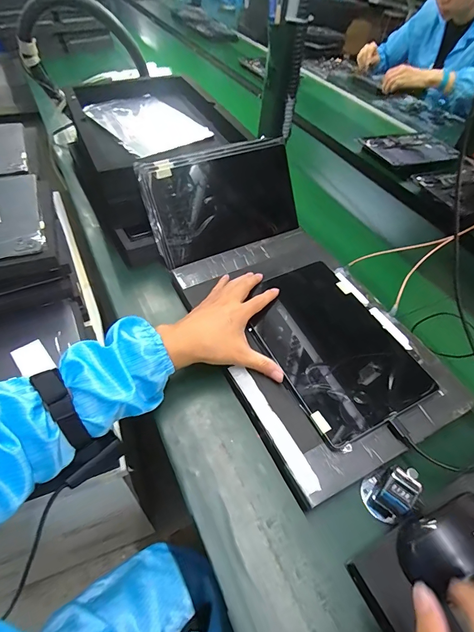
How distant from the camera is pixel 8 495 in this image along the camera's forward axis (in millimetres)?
315

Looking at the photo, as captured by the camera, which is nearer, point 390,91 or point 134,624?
point 134,624

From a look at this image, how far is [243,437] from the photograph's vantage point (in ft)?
1.350

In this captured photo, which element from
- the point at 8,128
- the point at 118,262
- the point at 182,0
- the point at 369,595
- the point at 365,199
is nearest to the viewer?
the point at 369,595

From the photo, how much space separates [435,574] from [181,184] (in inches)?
22.14

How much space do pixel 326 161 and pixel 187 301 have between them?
0.693 metres

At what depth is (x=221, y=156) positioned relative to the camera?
559mm

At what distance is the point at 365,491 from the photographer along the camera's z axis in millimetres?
383

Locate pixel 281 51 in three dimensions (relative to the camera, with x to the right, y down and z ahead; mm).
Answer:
(68, -401, 519)

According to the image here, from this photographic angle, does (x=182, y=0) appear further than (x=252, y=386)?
Yes

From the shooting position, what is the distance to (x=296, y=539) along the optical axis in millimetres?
351

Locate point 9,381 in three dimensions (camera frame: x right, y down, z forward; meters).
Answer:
(-0.236, 0.068, 0.355)

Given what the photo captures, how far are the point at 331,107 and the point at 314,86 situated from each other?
0.121 m

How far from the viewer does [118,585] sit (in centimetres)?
47.4

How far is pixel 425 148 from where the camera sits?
3.078 feet

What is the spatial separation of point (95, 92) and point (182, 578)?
896mm

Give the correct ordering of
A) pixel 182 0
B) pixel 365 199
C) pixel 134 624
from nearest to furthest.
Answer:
pixel 134 624, pixel 365 199, pixel 182 0

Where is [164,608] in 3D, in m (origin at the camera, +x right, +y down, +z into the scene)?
(-0.092, 0.371, 0.436)

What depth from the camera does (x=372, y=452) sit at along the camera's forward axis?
0.385m

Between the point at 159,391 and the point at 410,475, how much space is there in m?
0.286

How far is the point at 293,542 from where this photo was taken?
350 millimetres

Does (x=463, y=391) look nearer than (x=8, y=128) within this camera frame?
Yes

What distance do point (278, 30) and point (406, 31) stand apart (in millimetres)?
1187
